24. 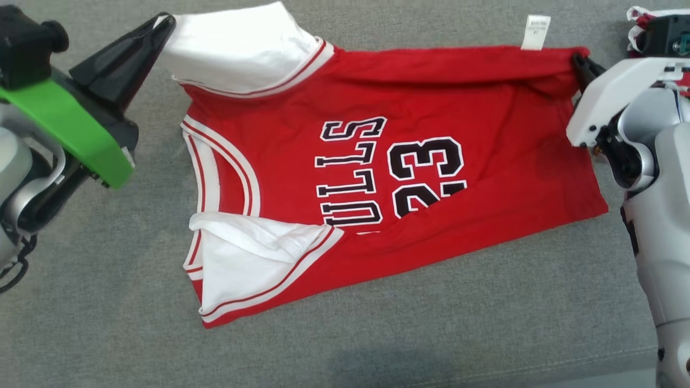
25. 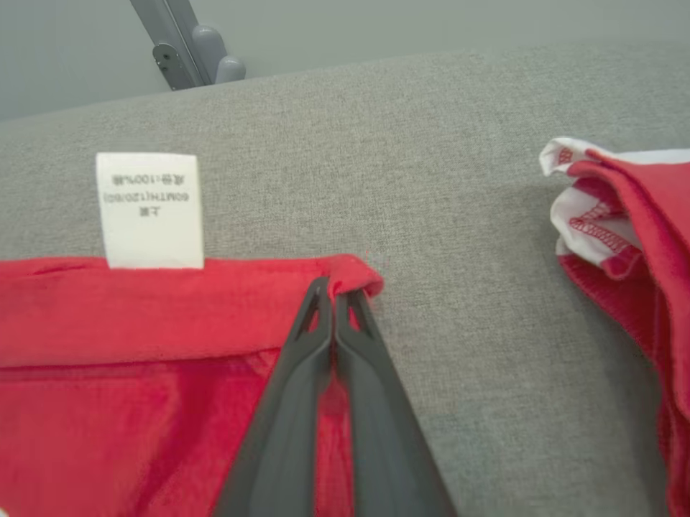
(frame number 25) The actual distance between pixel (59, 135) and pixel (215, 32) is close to 36 cm.
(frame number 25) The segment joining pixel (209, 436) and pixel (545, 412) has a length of 13 cm.
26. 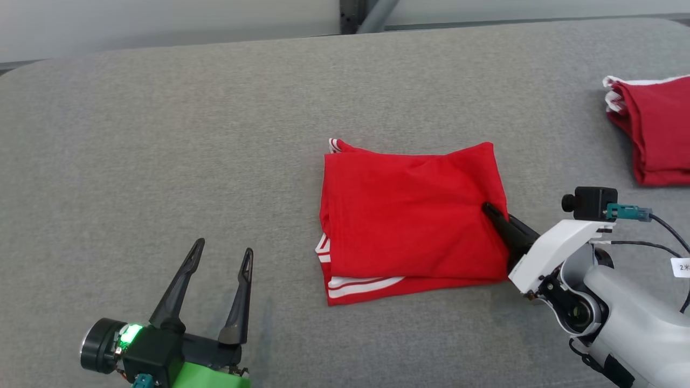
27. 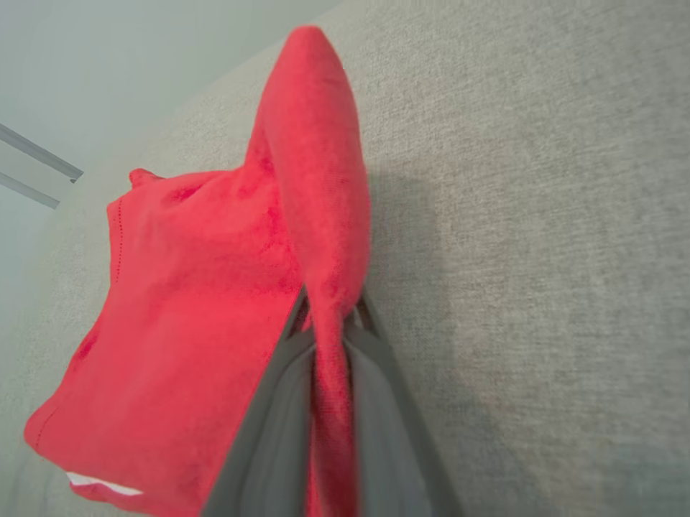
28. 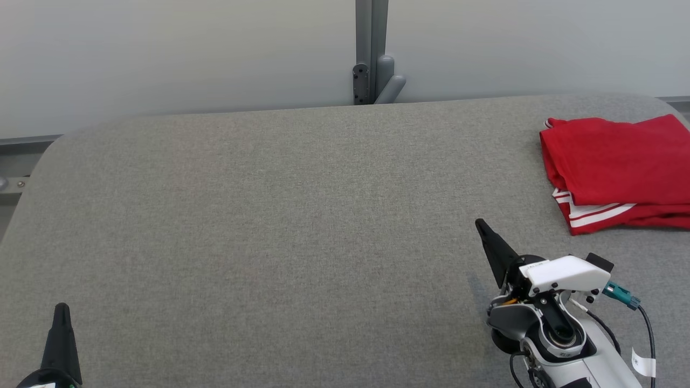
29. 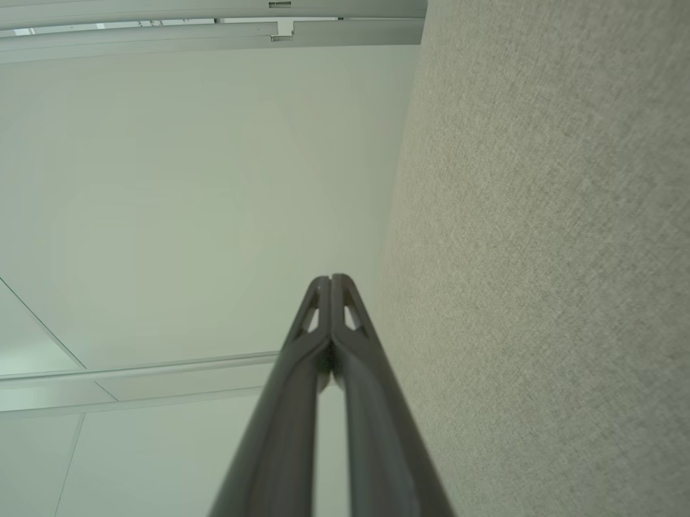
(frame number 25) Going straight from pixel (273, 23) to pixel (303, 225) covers 45 cm.
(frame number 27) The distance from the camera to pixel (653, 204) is 11 cm.
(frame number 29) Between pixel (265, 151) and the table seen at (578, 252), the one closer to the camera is the table seen at (578, 252).
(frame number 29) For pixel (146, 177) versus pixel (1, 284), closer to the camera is pixel (146, 177).
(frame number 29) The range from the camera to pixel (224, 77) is 62 cm.
